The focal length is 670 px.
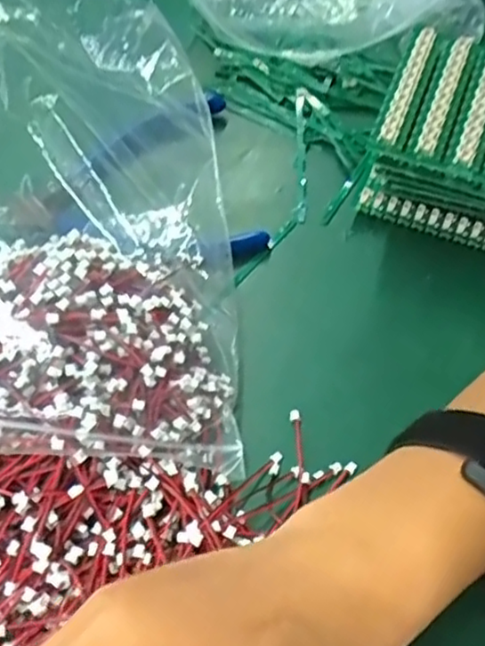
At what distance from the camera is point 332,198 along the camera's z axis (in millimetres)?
368

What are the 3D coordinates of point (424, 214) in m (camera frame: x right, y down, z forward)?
(0.094, -0.056, 0.346)

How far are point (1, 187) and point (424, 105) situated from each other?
20.4 cm

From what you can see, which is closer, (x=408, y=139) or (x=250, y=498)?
(x=250, y=498)

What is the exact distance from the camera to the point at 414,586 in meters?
0.190

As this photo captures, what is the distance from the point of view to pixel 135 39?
1.151ft

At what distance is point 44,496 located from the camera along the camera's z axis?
10.20 inches

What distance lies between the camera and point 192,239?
0.346 meters

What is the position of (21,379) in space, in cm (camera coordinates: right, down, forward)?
(-8.7, 2.3, 26.7)

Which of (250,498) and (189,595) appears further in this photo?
(250,498)

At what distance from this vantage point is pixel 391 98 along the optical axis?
1.067ft

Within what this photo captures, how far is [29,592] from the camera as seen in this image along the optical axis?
250mm

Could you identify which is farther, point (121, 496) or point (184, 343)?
point (184, 343)

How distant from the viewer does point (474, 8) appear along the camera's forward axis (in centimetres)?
42.8

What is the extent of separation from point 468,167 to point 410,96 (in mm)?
46

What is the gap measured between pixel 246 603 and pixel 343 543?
0.040 m

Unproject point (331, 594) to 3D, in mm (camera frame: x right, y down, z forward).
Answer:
(25, 78, 185)

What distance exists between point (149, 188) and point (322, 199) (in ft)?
0.306

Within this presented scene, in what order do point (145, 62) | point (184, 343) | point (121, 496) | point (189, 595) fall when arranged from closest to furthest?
point (189, 595), point (121, 496), point (184, 343), point (145, 62)

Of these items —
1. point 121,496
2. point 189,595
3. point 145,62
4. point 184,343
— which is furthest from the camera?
point 145,62

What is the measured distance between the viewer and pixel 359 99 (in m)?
0.404

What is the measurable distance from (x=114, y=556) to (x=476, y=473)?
0.471 feet

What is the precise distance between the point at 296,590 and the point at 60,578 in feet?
0.375
